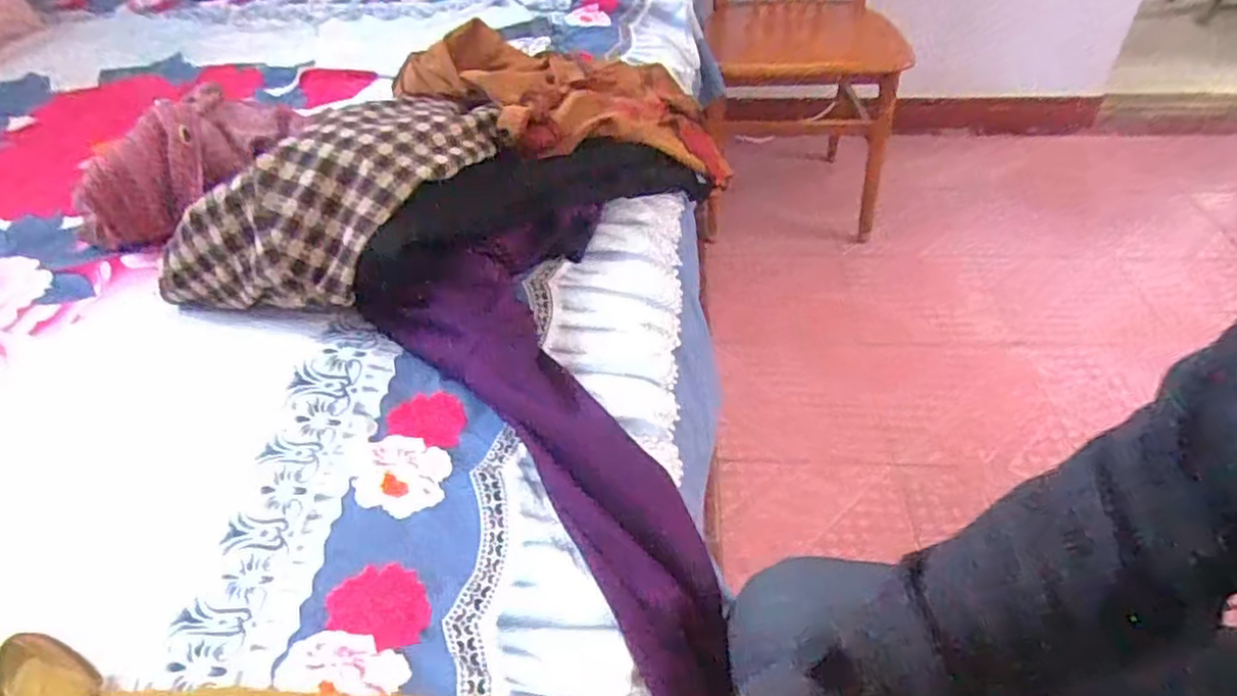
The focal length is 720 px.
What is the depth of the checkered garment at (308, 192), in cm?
74.0
